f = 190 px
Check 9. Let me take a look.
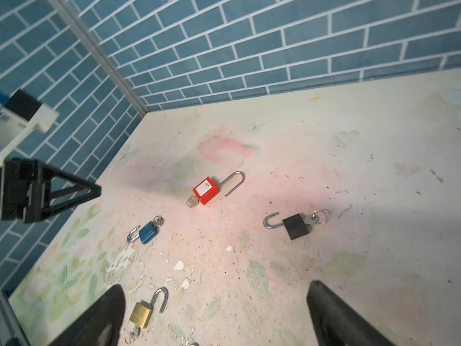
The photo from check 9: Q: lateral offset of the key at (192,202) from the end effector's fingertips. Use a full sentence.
For the fingers to line up with the key at (192,202), the hand should shift 4.2cm to the left.
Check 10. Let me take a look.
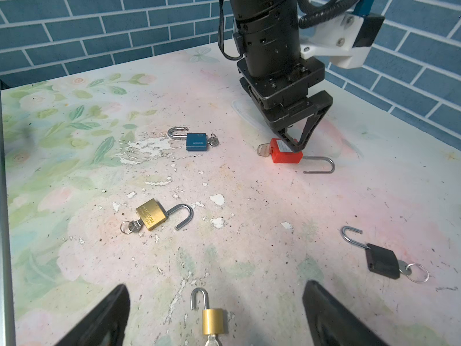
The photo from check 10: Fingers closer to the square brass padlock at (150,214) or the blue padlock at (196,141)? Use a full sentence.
Of the blue padlock at (196,141) and the square brass padlock at (150,214), the manipulator's fingertips sit nearer to the square brass padlock.
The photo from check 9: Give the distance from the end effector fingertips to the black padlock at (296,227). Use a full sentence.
From the end effector fingertips to the black padlock at (296,227) it is 24.0cm.
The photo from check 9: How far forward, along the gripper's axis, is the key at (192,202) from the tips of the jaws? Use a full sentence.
The remaining forward travel before the fingers are even with the key at (192,202) is 29.4cm.
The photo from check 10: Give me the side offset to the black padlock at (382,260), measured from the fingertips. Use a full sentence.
The arm's lateral step to align the jaws with the black padlock at (382,260) is 20.3cm to the right.
